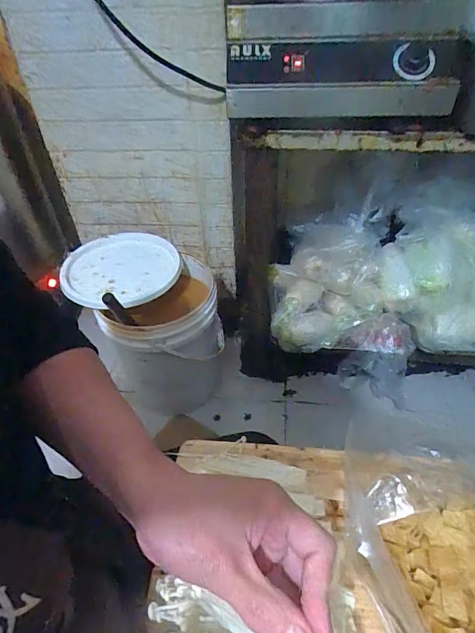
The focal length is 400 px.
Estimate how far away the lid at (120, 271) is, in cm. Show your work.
Edge pixels: (60, 287), (181, 257)
Real size ≈ 36.6 cm
Size in pixels = sqrt((181 - 60)^2 + (287 - 257)^2) = 125 px
Distance = focal length * real size / size in pixels = 400 * 36.6 / 125 = 117.1 cm
